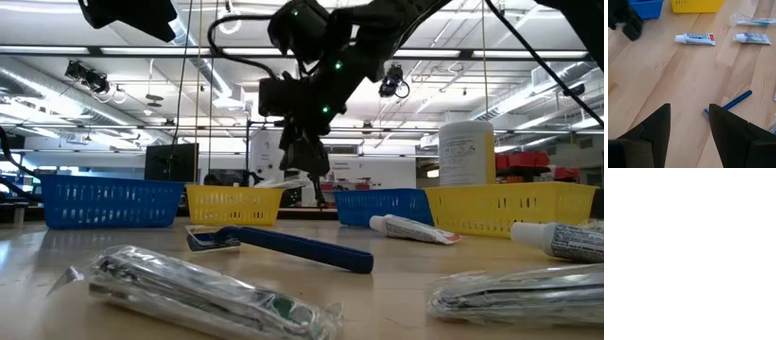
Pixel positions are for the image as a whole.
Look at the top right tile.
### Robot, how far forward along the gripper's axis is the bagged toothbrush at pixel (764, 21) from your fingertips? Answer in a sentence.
Looking down the gripper's axis, the fingertips are behind the bagged toothbrush at pixel (764, 21) by 0.355m.

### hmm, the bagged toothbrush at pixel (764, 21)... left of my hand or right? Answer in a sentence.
To line up with the bagged toothbrush at pixel (764, 21), the gripper must shift right.

